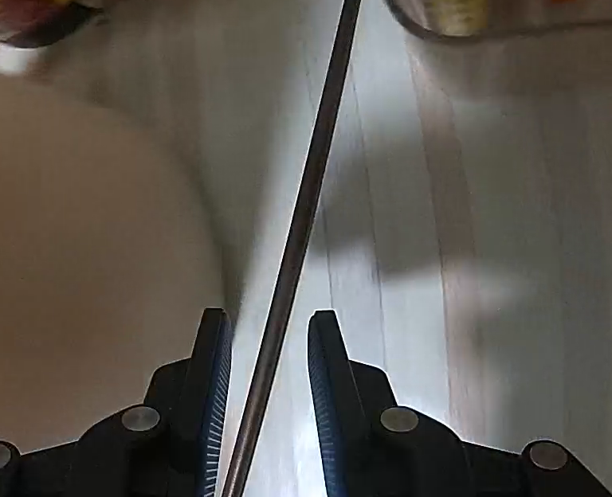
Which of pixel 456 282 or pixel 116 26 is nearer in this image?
pixel 456 282

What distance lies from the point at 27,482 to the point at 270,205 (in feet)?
0.39

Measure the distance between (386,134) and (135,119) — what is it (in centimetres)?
10.2

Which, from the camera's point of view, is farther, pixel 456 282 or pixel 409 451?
pixel 456 282

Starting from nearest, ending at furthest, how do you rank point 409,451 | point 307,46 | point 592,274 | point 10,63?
point 409,451 → point 592,274 → point 307,46 → point 10,63

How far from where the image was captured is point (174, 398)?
0.08 metres

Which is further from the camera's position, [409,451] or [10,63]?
[10,63]

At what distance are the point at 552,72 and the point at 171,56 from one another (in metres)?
0.14

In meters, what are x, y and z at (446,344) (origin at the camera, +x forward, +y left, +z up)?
(0.145, -0.043, -0.030)

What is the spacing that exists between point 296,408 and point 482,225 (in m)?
0.09

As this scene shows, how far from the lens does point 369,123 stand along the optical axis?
6.04 inches

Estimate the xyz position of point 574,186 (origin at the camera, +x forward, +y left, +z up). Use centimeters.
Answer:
(13.2, -8.2, 1.7)

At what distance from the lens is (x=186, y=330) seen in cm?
15.0

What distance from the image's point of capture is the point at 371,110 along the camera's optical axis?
0.15m

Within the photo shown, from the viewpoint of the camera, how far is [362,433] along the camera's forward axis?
7.9 cm

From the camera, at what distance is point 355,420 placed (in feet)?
0.27

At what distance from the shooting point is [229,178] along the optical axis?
16.9cm

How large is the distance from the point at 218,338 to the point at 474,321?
8.1 cm

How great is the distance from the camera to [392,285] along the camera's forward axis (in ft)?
0.49

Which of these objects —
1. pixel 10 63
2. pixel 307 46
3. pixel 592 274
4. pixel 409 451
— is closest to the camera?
pixel 409 451

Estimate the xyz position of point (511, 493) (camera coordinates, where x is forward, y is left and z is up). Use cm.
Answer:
(6.7, -3.3, -4.0)

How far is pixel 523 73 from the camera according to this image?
128 millimetres

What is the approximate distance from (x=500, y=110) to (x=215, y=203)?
0.335 ft
